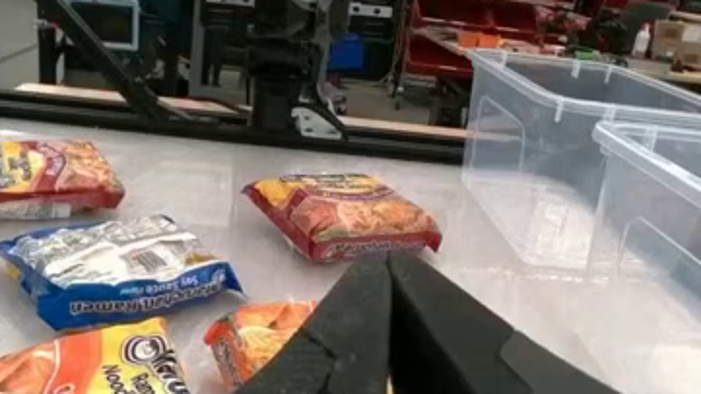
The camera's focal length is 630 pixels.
Input: If you measured from the camera, would pixel (x=195, y=177) or pixel (x=80, y=96) be closer?
Output: Pixel (x=195, y=177).
Input: Which has more distance from the camera: pixel (x=694, y=72) or pixel (x=158, y=185)?
Output: Pixel (x=694, y=72).
Input: Which is closer: pixel (x=96, y=45), pixel (x=148, y=6)?
Output: Pixel (x=96, y=45).
Input: How much distance separates the camera from pixel (x=387, y=266)? Round it.
Output: 10 centimeters.
